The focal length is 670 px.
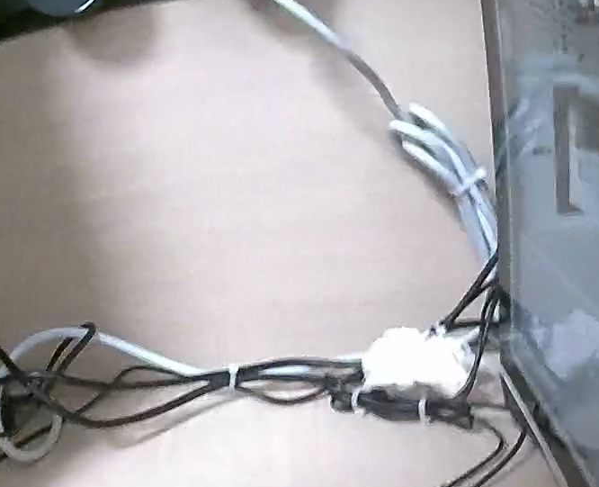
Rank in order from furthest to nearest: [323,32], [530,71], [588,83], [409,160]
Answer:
[409,160]
[323,32]
[530,71]
[588,83]

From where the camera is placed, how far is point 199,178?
47.9 centimetres

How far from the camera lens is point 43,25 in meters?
0.45

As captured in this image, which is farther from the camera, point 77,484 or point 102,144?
point 102,144

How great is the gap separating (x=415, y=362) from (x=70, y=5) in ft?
1.09

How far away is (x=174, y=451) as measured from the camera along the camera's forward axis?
1.421 ft

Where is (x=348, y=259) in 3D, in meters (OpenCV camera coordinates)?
(0.036, 0.012, 0.490)

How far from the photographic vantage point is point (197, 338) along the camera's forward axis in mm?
505

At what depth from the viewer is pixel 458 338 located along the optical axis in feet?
1.46

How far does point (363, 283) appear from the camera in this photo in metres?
0.49

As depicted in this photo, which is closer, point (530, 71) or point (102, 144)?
point (530, 71)

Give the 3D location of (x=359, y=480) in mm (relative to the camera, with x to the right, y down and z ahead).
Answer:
(35, 138, 374)

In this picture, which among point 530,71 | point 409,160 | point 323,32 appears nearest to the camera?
point 530,71

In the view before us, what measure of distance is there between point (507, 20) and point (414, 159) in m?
0.15

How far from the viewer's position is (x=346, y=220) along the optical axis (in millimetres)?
484

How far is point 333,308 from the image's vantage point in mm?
498

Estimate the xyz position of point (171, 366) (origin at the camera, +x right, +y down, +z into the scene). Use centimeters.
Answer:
(-9.5, 8.9, 48.2)

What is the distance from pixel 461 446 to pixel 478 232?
0.15 metres

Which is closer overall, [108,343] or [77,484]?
[77,484]

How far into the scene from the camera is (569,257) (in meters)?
0.30

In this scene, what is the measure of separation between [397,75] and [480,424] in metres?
0.24

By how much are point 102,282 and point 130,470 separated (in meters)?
0.15

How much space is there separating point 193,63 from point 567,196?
0.902 feet
